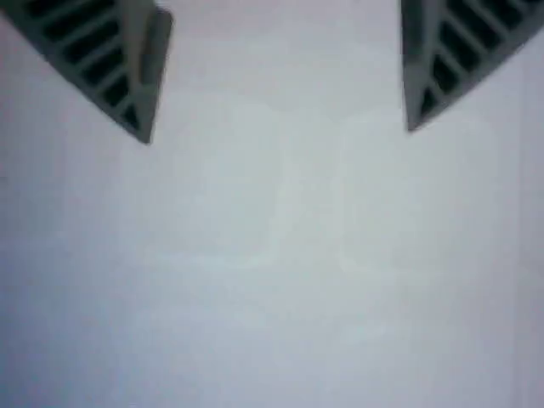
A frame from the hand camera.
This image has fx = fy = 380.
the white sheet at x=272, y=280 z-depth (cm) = 26.5
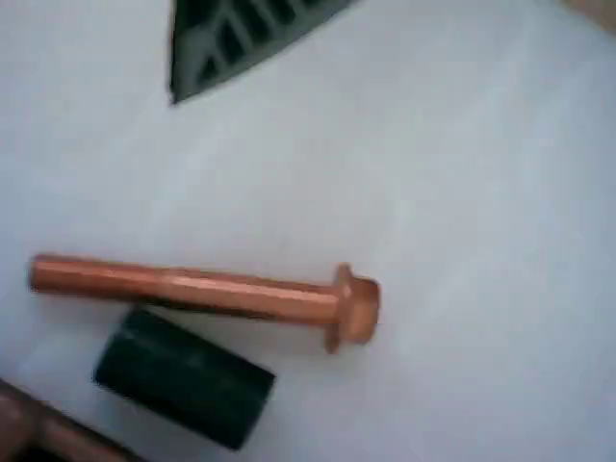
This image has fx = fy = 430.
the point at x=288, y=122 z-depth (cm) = 22.5
